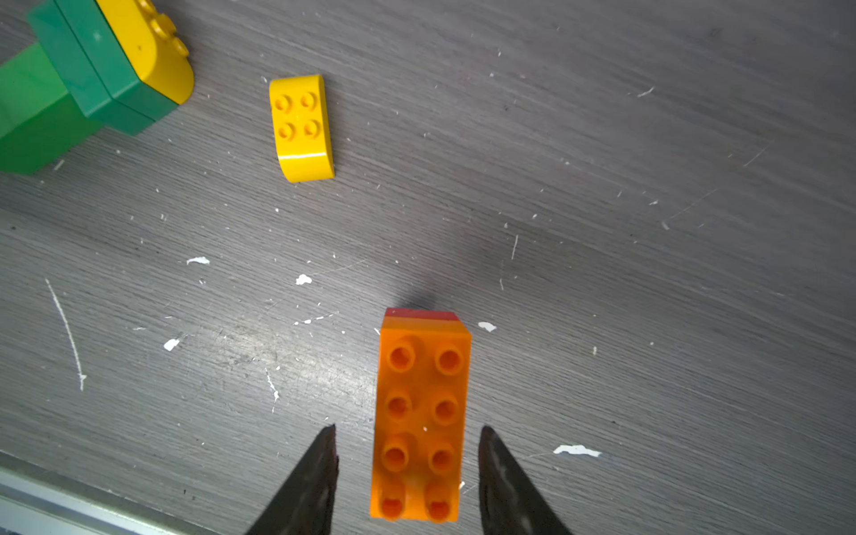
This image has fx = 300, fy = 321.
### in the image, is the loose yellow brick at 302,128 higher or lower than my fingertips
higher

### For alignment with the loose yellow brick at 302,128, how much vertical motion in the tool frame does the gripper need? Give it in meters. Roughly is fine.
up 0.08 meters

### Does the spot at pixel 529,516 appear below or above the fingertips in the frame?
below

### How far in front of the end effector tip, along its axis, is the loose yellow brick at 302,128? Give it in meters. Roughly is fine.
0.14 meters

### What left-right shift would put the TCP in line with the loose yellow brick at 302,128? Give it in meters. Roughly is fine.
left 0.07 meters

